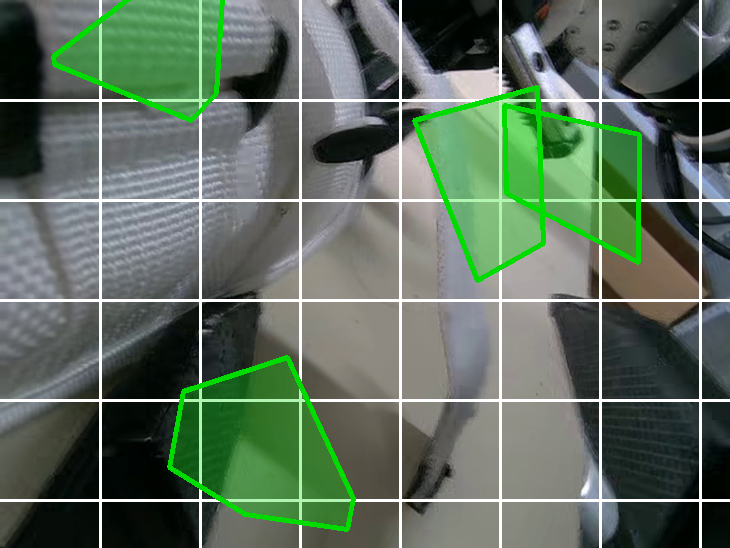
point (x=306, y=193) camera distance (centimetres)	10.1
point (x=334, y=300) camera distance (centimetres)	12.2
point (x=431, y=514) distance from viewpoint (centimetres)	10.0
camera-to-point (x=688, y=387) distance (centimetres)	6.2
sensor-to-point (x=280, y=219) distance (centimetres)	10.0
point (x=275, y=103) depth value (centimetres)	7.9
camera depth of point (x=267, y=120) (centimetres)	7.9
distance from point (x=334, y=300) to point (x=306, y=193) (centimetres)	3.3
